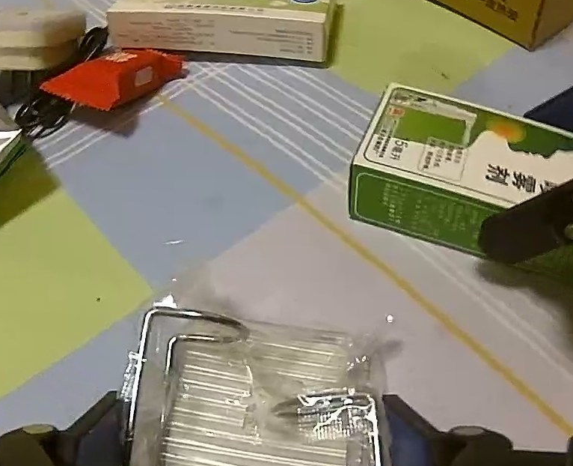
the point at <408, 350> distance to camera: 19 centimeters
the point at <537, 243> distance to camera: 16 centimeters
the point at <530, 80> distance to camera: 28 centimeters
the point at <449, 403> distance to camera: 17 centimeters
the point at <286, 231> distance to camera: 22 centimeters
